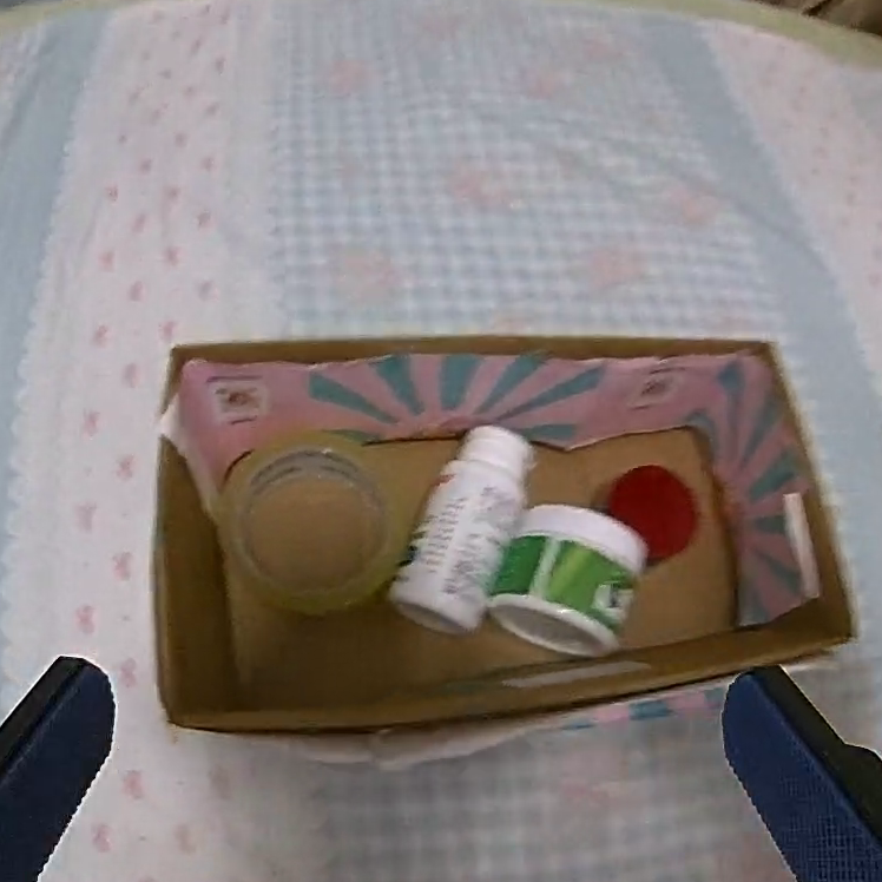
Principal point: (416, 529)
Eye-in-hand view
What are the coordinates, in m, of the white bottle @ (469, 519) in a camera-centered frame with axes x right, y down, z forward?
[0.026, 0.022, 0.376]
